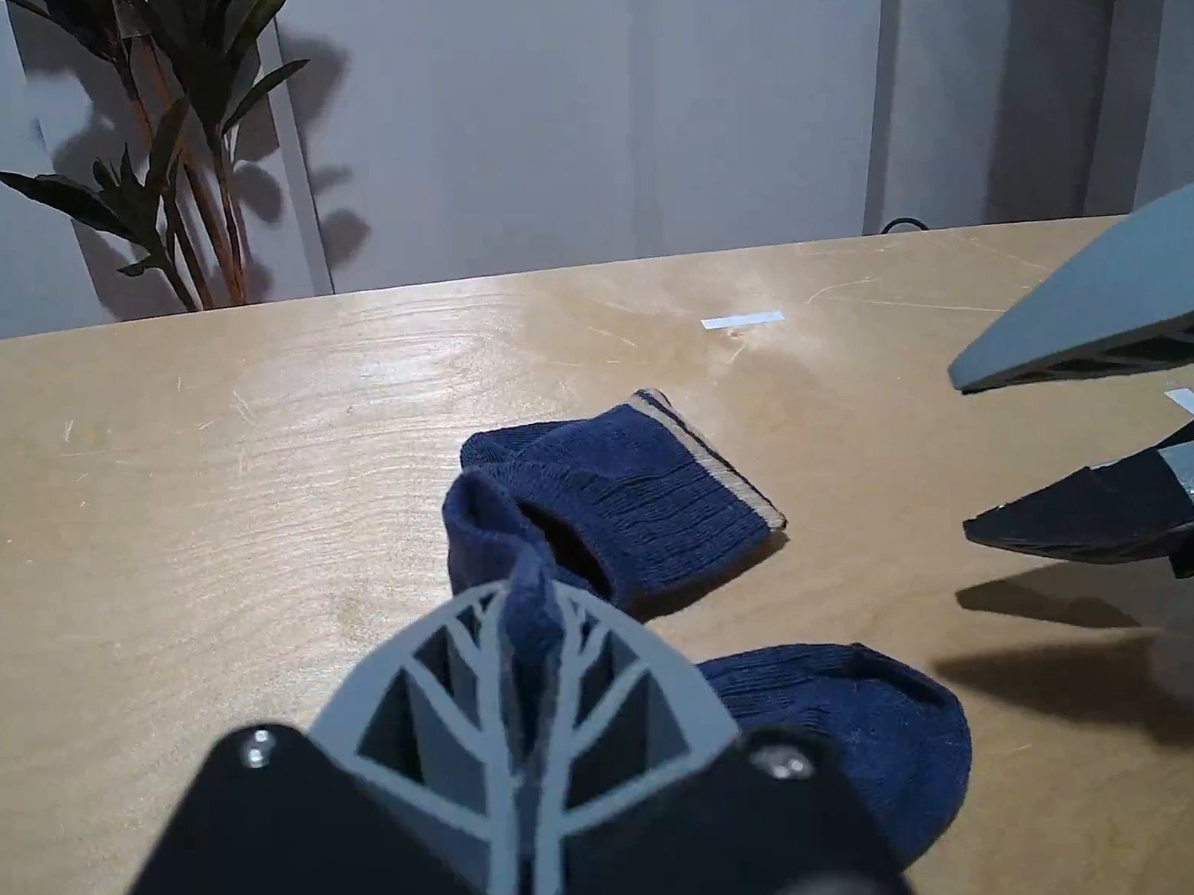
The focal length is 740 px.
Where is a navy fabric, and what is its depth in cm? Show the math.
Location: (897, 724)
Edges: (772, 646), (959, 806)
Span in pixels = √((959 - 772)² + (806 - 646)²) = 246 px
Physical span ≈ 6.1 cm
Depth = focal length · physical span / span in pixels = 740 · 6.1 / 246 = 18.3 cm
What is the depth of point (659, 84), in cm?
156.2
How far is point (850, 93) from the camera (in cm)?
159.8
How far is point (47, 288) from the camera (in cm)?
179.0
